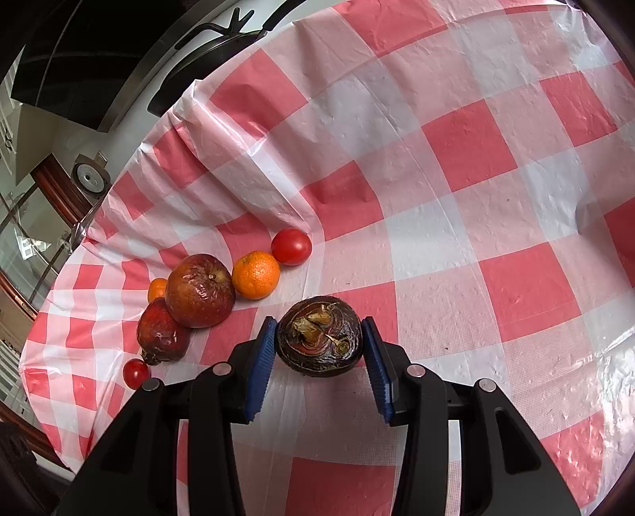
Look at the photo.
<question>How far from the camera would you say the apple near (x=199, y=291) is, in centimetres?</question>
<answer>Approximately 17.8 centimetres.</answer>
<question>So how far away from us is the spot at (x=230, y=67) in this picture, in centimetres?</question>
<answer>Approximately 12.1 centimetres.</answer>
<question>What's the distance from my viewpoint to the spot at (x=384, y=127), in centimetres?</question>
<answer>Approximately 14.5 centimetres.</answer>
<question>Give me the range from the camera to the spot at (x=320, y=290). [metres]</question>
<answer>Approximately 0.179 metres.</answer>
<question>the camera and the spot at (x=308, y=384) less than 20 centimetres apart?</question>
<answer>Yes.</answer>
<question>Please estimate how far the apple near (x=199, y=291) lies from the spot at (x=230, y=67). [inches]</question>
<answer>Approximately 6.7 inches.</answer>
